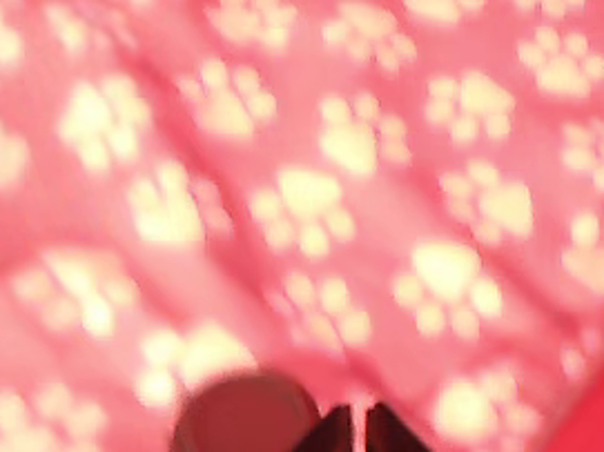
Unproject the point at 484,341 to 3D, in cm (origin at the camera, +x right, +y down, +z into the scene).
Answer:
(5.1, 3.3, 28.2)

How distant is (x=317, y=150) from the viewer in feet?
1.030

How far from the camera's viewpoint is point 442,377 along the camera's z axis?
27.4 cm

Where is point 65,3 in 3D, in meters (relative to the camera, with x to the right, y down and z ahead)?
(-0.078, -0.074, 0.335)

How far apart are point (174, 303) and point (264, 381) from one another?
5.5cm

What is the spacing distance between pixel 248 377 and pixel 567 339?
0.339 ft

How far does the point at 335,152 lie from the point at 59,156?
84 millimetres

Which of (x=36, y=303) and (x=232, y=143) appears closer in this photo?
(x=36, y=303)

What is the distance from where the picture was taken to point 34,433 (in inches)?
10.06

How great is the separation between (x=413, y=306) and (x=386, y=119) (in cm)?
6.9

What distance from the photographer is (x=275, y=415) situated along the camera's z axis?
0.740 ft

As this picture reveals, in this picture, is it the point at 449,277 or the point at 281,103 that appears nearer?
the point at 449,277

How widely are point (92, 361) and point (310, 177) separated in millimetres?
88

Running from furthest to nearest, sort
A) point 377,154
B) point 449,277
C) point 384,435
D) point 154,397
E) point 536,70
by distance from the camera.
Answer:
1. point 536,70
2. point 377,154
3. point 449,277
4. point 154,397
5. point 384,435

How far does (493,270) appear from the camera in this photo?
0.295 meters

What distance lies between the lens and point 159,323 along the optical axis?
0.896 feet

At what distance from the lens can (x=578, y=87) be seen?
341mm

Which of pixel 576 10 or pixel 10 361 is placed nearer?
pixel 10 361

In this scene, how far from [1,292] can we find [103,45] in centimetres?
9.3

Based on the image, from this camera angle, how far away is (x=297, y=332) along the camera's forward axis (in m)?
0.275

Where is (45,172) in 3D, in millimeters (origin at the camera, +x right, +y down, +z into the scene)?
(-76, -16, 298)

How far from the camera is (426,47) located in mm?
344

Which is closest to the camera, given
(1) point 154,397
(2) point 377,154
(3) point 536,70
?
(1) point 154,397
